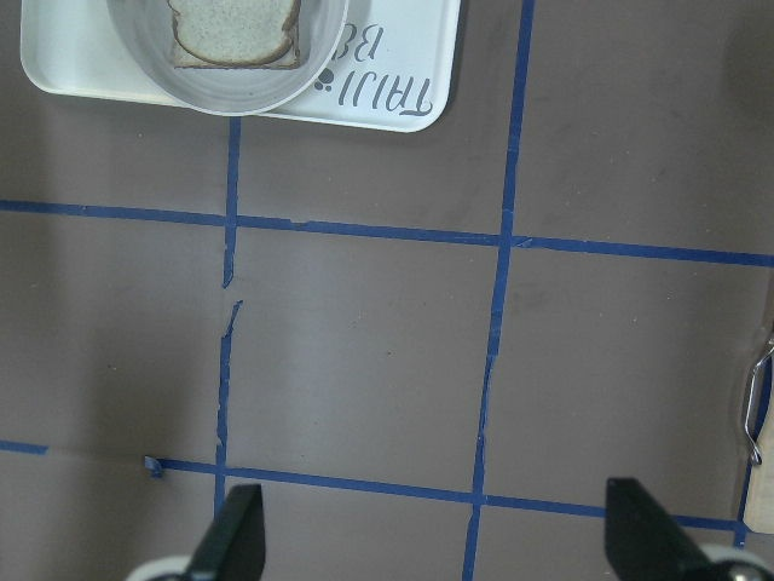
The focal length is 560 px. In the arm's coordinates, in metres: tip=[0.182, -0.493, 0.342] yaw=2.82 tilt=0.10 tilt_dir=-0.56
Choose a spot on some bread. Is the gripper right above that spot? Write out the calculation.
Bread: at (219, 33)
Going straight down, the gripper lands at: (441, 327)
Error right in the picture ≈ -0.179 m
Error up in the picture ≈ 0.250 m
Picture right, in the arm's axes = (cos(yaw), sin(yaw)) = (cos(2.82), sin(2.82)) = (-0.949, 0.316)
Picture up, in the arm's axes = (-sin(yaw), cos(yaw)) = (-0.316, -0.949)
Move = error right × picture right + error up × picture up = -0.179 × (-0.949, 0.316) + 0.250 × (-0.316, -0.949) = (0.091, -0.294) m
Goal = tip + move = (0.182, -0.493) + (0.091, -0.294) = (0.273, -0.787) m
Length of the move = √(0.091² + (-0.294)²) = 0.308 m
Lined up (within 0.02 m)? 0.308 ≥ 0.02, so no
